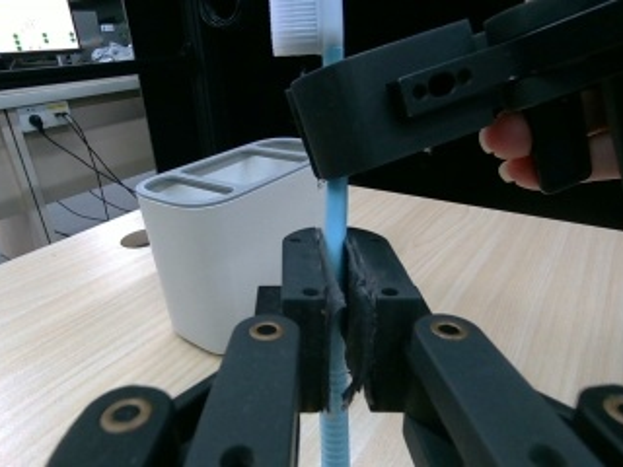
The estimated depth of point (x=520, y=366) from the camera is 27 cm.
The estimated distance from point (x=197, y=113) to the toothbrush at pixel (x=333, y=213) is 130 cm.
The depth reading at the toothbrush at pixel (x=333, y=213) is 10 cm.
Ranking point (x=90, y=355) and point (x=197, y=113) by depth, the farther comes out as point (x=197, y=113).
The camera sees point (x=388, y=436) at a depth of 22 cm.
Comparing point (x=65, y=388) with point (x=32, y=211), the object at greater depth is point (x=32, y=211).
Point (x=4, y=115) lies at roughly 127 cm from the camera.
